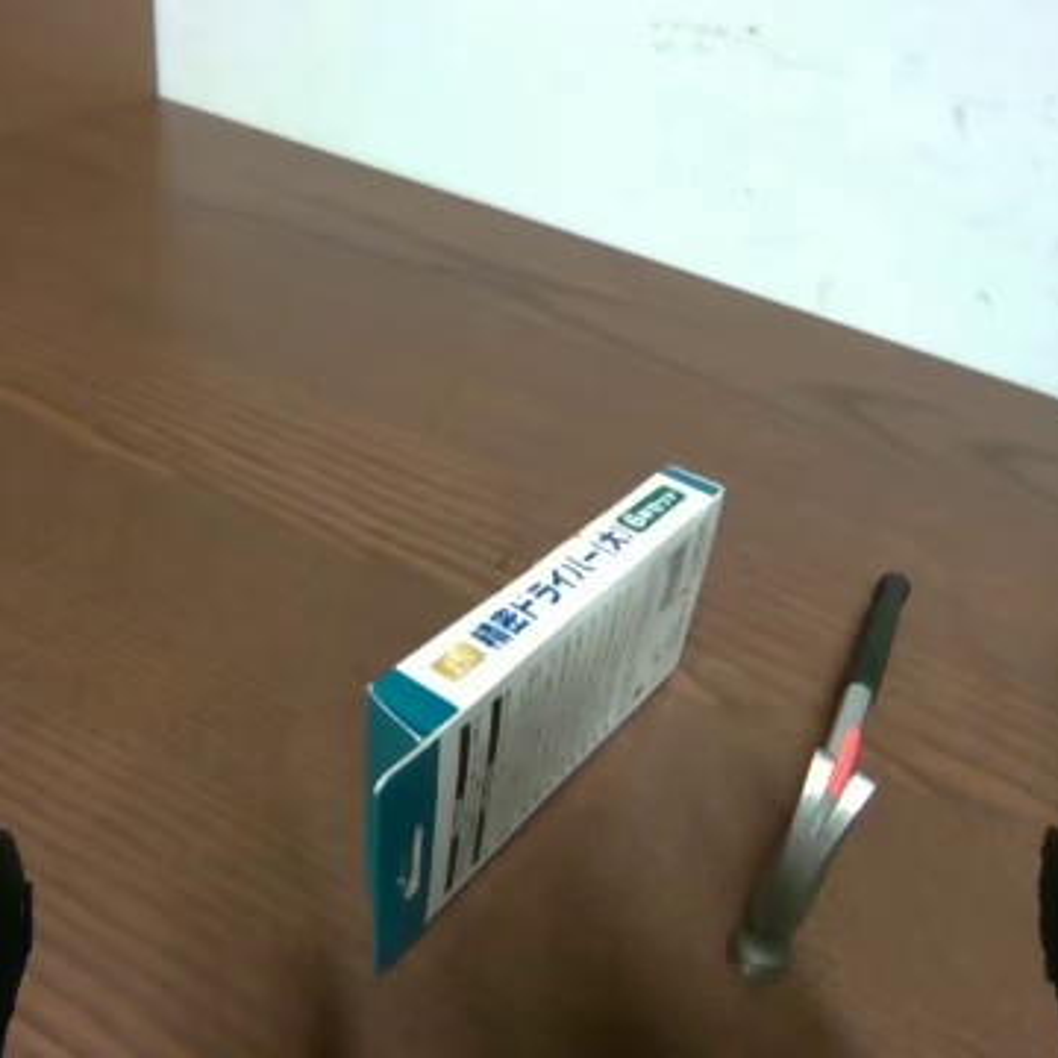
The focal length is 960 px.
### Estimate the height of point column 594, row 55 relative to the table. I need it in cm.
It's 10.9cm up.

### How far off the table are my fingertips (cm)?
The drop is 15.7cm.

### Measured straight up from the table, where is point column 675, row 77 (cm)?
Its height is 11.0cm.

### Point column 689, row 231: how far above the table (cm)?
It's 2.5cm up.

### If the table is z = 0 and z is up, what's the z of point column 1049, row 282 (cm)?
Its height is 6.3cm.

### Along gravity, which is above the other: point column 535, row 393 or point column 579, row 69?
It's point column 579, row 69.

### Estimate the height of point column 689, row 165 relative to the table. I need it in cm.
Its height is 6.4cm.

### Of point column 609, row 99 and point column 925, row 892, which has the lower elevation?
Point column 925, row 892 is lower.

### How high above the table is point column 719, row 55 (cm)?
Its height is 12.8cm.

